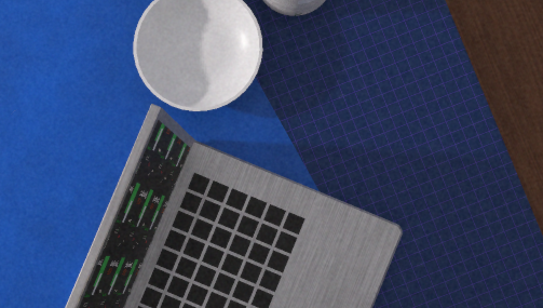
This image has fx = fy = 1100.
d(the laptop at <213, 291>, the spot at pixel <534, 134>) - 109.6 centimeters.
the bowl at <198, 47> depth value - 103.9 centimeters.
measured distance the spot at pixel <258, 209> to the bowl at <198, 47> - 16.3 centimeters.
